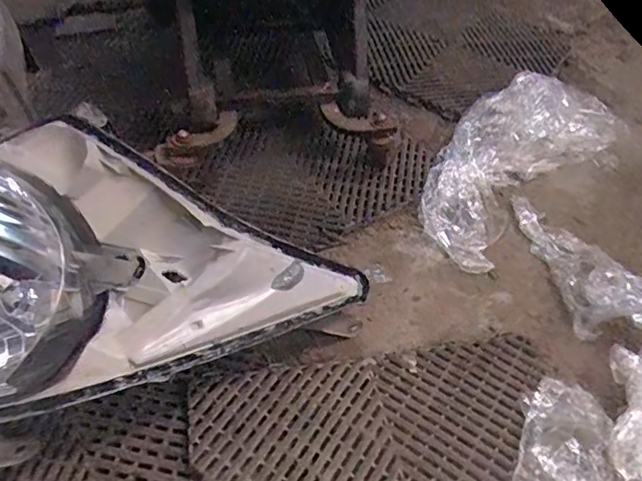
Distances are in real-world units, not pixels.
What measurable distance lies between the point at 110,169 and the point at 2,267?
16.9 cm

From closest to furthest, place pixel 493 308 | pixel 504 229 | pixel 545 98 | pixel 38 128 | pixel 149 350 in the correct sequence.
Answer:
pixel 149 350 → pixel 38 128 → pixel 493 308 → pixel 504 229 → pixel 545 98

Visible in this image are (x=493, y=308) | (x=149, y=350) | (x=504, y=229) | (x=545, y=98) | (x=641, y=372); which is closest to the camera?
(x=149, y=350)

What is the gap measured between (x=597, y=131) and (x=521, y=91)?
0.137 m

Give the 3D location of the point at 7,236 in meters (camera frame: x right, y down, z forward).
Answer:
(-0.322, -0.004, 0.535)

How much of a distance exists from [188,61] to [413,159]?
1.196ft

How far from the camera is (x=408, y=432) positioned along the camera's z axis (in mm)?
536

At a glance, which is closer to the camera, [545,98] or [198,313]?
[198,313]

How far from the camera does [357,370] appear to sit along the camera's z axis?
1.895 ft

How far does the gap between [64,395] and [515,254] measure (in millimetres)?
567

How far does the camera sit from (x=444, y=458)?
20.54 inches

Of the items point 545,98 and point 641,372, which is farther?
point 545,98

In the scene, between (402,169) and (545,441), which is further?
(402,169)

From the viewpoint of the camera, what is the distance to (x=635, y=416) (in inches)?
20.95

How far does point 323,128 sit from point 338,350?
338 mm

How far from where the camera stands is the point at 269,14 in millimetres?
703

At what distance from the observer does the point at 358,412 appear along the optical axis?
0.544 m

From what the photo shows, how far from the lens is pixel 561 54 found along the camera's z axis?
100.6 centimetres

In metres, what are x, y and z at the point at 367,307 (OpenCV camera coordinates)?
(0.058, 0.084, 0.650)

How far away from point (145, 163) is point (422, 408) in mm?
377

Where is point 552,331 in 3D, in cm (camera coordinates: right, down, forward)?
(28.4, 11.2, 64.1)

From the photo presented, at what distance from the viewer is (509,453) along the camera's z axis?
52.5cm

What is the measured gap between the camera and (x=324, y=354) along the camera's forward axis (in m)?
0.605
